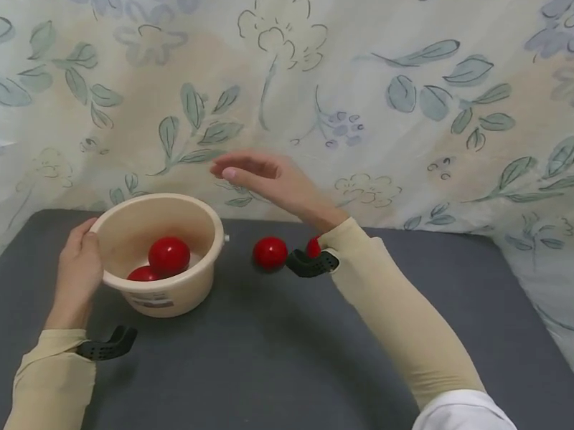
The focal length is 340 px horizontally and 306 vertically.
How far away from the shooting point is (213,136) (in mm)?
536

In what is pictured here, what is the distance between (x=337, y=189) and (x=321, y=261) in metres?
0.29

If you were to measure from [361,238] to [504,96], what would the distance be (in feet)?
1.19

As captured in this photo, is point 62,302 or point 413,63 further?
point 413,63

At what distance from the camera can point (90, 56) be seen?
0.44 metres

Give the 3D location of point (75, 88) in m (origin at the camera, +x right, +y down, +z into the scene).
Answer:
(-0.315, -0.209, 0.480)

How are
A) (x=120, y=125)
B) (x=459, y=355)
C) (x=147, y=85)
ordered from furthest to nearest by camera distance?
(x=120, y=125)
(x=147, y=85)
(x=459, y=355)

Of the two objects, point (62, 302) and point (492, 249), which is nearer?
point (62, 302)

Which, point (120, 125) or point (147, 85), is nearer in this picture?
point (147, 85)

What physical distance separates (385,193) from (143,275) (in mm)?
477

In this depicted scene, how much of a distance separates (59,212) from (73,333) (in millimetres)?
430

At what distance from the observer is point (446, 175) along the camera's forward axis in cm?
64.3

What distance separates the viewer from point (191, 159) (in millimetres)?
570

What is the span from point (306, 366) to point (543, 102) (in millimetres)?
574

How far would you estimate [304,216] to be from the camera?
1.263 feet

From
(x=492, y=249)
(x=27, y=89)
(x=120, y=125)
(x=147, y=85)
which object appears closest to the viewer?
(x=27, y=89)

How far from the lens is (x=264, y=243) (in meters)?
0.64

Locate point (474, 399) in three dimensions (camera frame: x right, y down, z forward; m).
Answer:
(0.174, 0.190, 0.329)

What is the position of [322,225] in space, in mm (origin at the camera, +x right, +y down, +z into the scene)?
(40, 13, 392)

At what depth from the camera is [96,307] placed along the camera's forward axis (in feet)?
1.85

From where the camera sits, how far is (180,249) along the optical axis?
56.5 centimetres

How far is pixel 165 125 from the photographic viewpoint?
53.7 centimetres

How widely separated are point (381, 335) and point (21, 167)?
1.935ft
